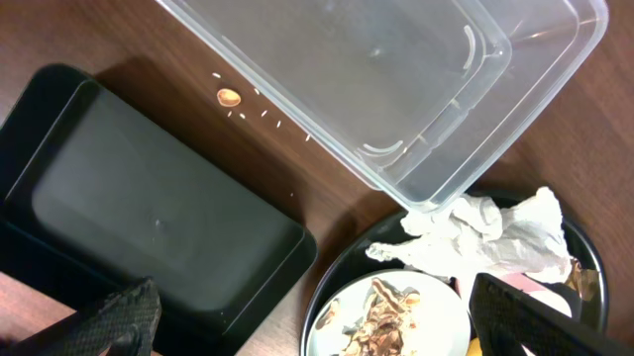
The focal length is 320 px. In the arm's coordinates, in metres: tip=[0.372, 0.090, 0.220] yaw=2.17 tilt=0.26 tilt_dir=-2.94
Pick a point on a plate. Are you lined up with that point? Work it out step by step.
Plate: pixel (436, 301)
Where the gripper would land: (293, 162)
Offset right in the image ~ 0.158 m
Offset up in the image ~ -0.157 m
Image right, in the arm's axes = (cos(yaw), sin(yaw)) = (cos(2.17), sin(2.17)) = (-0.564, 0.826)
Image up, in the arm's axes = (-sin(yaw), cos(yaw)) = (-0.826, -0.564)
Move = offset right * image right + offset up * image up = 0.158 * (-0.564, 0.826) + (-0.157) * (-0.826, -0.564) = (0.041, 0.219) m
Target = tip + move = (0.372, 0.090) + (0.041, 0.219) = (0.413, 0.309) m
Length of the move = sqrt(0.041**2 + 0.219**2) = 0.223 m
Lined up (within 0.02 m)? 0.223 >= 0.02, so no
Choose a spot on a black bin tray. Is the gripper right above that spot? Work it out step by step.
Black bin tray: pixel (150, 218)
Where the gripper would land: (293, 162)
Offset right in the image ~ -0.142 m
Offset up in the image ~ -0.055 m
Image right, in the arm's axes = (cos(yaw), sin(yaw)) = (cos(2.17), sin(2.17)) = (-0.564, 0.826)
Image up, in the arm's axes = (-sin(yaw), cos(yaw)) = (-0.826, -0.564)
Move = offset right * image right + offset up * image up = -0.142 * (-0.564, 0.826) + (-0.055) * (-0.826, -0.564) = (0.126, -0.086) m
Target = tip + move = (0.372, 0.090) + (0.126, -0.086) = (0.498, 0.004) m
Length of the move = sqrt(0.126**2 + (-0.086)**2) = 0.153 m
Lined up (within 0.02 m)? 0.153 >= 0.02, so no
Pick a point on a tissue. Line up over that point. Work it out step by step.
Tissue: pixel (485, 237)
Where the gripper would land: (293, 162)
Offset right in the image ~ 0.187 m
Offset up in the image ~ -0.070 m
Image right, in the arm's axes = (cos(yaw), sin(yaw)) = (cos(2.17), sin(2.17)) = (-0.564, 0.826)
Image up, in the arm's axes = (-sin(yaw), cos(yaw)) = (-0.826, -0.564)
Move = offset right * image right + offset up * image up = 0.187 * (-0.564, 0.826) + (-0.070) * (-0.826, -0.564) = (-0.048, 0.194) m
Target = tip + move = (0.372, 0.090) + (-0.048, 0.194) = (0.324, 0.284) m
Length of the move = sqrt((-0.048)**2 + 0.194**2) = 0.200 m
Already lined up (within 0.02 m)? 0.200 >= 0.02, so no
